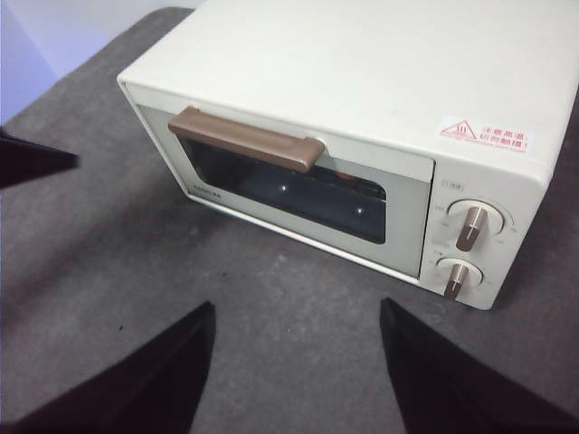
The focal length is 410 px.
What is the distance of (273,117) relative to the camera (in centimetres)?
30.7

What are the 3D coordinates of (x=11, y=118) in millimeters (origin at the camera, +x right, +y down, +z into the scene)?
(-505, -172, 723)

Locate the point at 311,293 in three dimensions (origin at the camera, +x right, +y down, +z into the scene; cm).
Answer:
(1.6, 8.3, 43.2)

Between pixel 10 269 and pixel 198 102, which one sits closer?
pixel 198 102

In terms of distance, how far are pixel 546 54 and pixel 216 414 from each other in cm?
40.1

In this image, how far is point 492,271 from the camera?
1.032ft

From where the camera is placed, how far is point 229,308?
0.436m

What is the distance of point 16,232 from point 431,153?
551 millimetres

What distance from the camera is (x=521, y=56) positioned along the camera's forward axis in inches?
11.83

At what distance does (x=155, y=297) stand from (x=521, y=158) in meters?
0.384

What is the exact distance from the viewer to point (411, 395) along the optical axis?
0.320 ft

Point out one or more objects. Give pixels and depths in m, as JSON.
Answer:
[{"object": "oven", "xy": [362, 118], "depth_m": 0.285}]

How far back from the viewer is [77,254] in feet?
1.685

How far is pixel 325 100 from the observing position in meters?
0.304

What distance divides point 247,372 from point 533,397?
1.158 ft

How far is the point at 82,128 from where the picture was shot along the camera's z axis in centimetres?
67.2

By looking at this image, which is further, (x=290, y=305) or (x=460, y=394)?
(x=290, y=305)

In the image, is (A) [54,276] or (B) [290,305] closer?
(B) [290,305]
